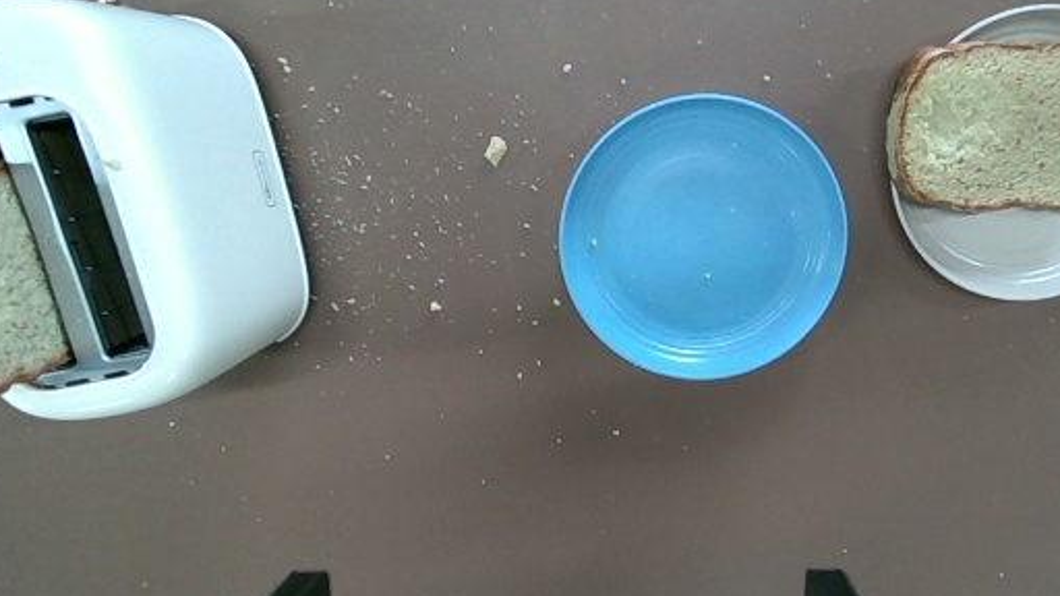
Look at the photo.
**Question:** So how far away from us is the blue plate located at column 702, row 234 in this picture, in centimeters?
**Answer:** The blue plate located at column 702, row 234 lies at roughly 56.7 cm from the camera.

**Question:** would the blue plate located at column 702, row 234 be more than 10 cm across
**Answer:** Yes.

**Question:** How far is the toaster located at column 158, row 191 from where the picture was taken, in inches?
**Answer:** The camera sees the toaster located at column 158, row 191 at a depth of 16.3 in.

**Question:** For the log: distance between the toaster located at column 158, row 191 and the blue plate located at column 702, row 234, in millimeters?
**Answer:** distance from the toaster located at column 158, row 191 to the blue plate located at column 702, row 234 is roughly 335 mm

